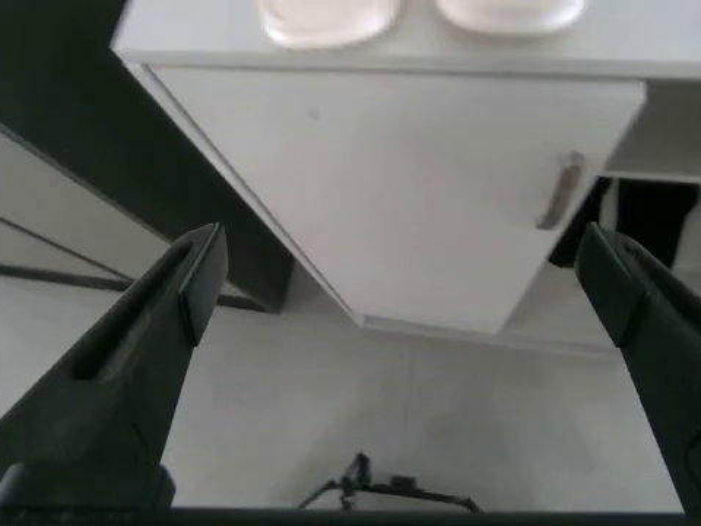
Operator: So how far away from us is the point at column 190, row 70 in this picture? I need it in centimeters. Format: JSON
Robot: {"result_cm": 33.0}
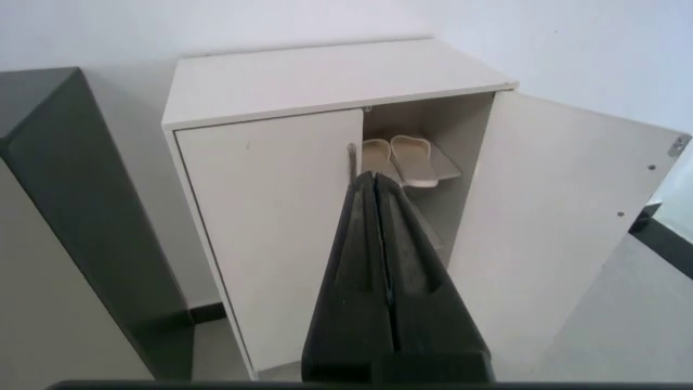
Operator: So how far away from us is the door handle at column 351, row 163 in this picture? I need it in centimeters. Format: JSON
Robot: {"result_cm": 52.5}
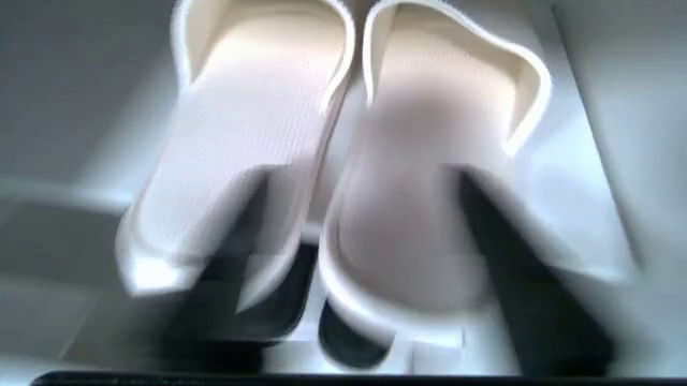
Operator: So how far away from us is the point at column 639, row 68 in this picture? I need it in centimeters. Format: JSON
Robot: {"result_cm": 27.7}
